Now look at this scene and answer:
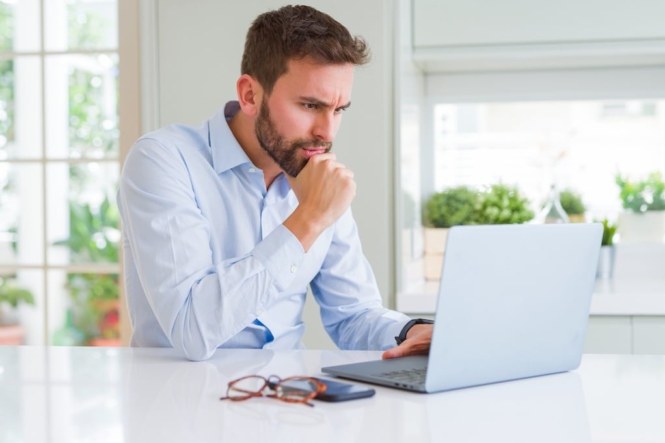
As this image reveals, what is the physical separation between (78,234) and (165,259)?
5.53 meters

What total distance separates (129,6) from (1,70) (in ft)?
16.6

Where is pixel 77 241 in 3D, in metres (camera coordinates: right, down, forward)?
(-2.01, 0.16, 6.73)

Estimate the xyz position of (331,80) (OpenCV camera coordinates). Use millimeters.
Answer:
(-2, -279, 1691)

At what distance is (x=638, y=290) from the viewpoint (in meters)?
2.80

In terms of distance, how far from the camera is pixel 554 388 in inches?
47.2

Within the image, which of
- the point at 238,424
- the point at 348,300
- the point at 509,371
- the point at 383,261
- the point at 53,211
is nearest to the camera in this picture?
the point at 238,424

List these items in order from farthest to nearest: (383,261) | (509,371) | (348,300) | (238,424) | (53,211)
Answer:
(53,211) > (383,261) > (348,300) > (509,371) > (238,424)

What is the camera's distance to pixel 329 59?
1685 millimetres

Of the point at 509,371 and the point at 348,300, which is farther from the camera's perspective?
the point at 348,300

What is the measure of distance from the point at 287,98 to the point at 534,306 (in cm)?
74

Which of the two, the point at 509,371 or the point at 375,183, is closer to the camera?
the point at 509,371

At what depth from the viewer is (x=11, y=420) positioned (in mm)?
1039

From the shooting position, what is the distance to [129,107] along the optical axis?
293cm

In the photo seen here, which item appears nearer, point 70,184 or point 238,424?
point 238,424

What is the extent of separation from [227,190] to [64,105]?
636 cm

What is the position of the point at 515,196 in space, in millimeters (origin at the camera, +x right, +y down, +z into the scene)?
(680, -95, 3175)

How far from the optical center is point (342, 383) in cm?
116

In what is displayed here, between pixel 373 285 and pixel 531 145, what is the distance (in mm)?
1694

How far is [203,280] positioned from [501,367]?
1.82 ft

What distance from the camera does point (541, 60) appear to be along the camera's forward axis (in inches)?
120

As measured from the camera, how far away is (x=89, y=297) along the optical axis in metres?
6.87

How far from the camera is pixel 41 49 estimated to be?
10.2 feet
